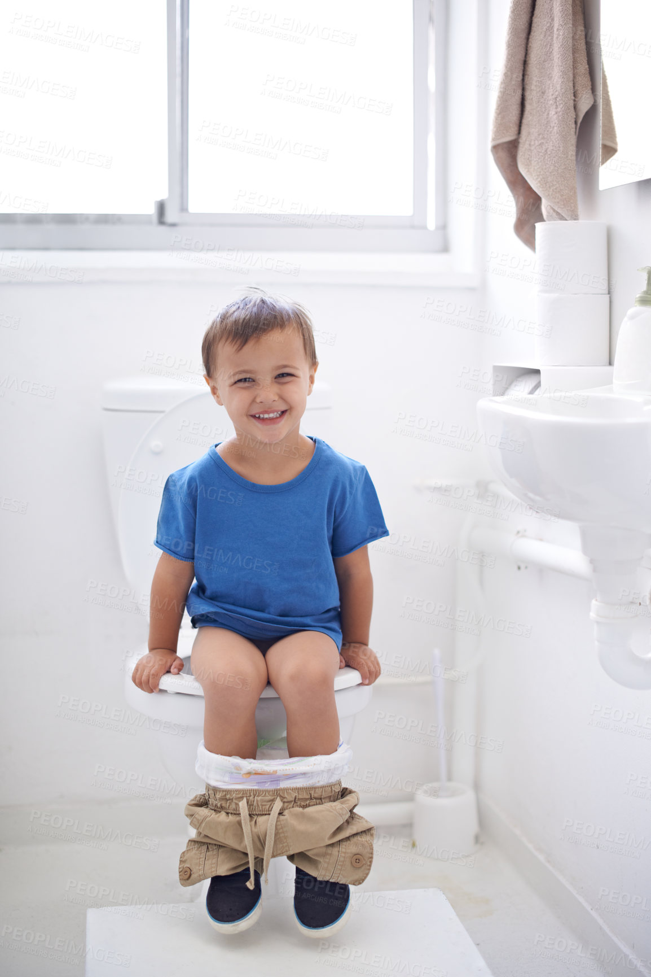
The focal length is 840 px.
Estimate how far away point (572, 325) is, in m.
1.120
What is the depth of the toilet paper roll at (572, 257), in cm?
110.9
